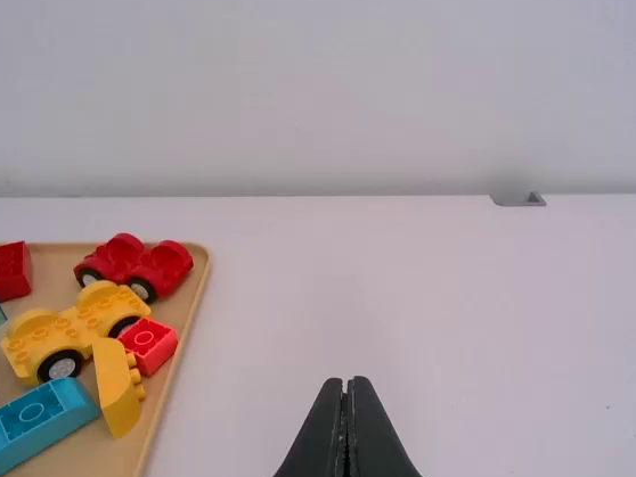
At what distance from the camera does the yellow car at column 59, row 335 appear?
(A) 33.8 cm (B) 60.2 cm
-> (A) 33.8 cm
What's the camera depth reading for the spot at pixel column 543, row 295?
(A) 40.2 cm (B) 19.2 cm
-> (A) 40.2 cm
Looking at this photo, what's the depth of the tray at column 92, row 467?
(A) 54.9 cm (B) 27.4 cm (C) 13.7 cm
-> (B) 27.4 cm
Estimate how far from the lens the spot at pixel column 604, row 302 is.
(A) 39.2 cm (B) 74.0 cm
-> (A) 39.2 cm
